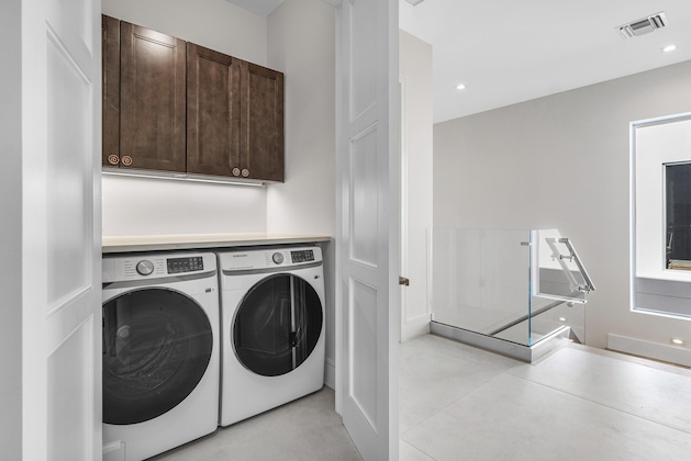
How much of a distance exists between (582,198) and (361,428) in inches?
170

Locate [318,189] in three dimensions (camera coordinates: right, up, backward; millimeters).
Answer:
(-182, 273, -2248)

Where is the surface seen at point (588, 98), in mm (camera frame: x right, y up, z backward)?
(3053, 1664, -4269)

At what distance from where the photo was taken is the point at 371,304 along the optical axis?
1393 millimetres

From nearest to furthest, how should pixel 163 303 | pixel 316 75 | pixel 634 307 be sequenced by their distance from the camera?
1. pixel 163 303
2. pixel 316 75
3. pixel 634 307

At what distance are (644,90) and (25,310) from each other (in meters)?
5.37

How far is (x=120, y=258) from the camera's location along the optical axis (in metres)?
1.41

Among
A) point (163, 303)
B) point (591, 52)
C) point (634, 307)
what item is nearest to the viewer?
point (163, 303)

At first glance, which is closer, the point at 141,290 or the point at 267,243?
the point at 141,290

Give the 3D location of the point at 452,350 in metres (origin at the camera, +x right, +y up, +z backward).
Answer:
(0.86, -0.97, -2.72)

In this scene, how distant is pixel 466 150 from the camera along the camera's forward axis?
5724 millimetres

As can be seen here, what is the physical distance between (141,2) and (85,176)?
1885 mm

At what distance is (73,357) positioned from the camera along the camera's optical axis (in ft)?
2.97

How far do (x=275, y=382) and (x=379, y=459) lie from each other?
0.74 m

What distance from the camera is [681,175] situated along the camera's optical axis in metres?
3.87

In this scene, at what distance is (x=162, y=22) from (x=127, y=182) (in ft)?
3.68

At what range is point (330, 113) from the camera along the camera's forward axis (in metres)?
2.13

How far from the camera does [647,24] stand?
9.39 feet

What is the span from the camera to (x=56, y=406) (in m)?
0.79

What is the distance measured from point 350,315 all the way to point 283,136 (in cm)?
154

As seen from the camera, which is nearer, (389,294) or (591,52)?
(389,294)

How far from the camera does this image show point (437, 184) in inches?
244

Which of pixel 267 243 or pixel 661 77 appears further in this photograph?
pixel 661 77
